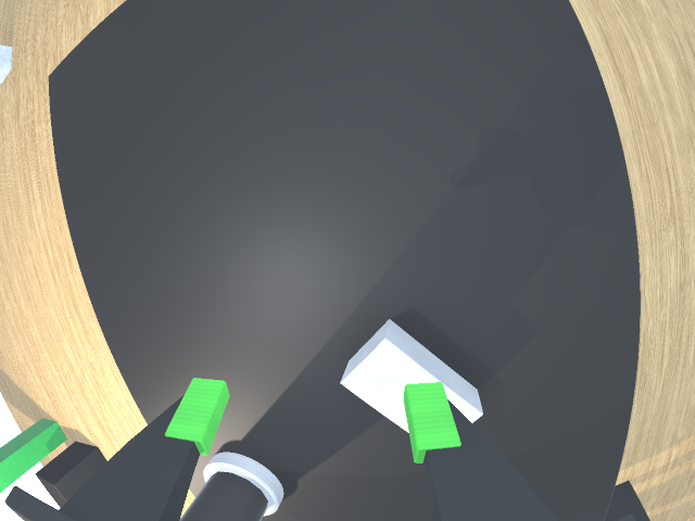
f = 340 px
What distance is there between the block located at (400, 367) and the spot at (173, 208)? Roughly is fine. Close to 0.21 m.
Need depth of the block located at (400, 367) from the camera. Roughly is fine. Close to 0.20 m.
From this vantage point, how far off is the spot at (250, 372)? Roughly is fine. Depth: 0.27 m.
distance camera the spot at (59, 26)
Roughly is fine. The camera is 1.05 m from the spot at (59, 26).
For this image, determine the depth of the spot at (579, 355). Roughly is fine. 0.21 m from the camera.
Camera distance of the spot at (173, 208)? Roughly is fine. Its depth is about 0.25 m.
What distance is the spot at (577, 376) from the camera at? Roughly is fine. Around 0.21 m.
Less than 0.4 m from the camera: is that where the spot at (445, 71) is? yes
